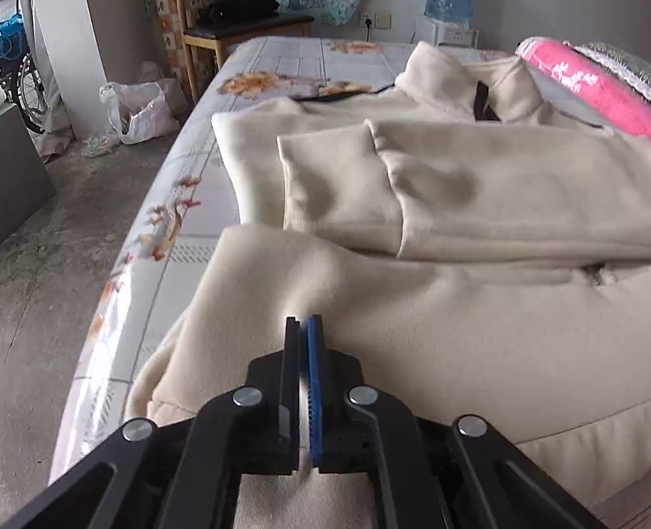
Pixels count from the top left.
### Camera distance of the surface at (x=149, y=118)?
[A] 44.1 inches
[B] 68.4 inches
A

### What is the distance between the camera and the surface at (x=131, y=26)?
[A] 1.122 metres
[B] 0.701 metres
A

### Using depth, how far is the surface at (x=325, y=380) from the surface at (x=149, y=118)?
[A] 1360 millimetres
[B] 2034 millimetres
A

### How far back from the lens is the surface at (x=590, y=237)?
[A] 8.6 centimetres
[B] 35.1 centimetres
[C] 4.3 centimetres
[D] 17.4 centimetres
D

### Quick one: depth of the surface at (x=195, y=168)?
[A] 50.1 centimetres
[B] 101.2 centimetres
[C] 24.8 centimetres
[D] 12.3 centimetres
C

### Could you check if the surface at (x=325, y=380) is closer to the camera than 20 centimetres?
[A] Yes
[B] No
A

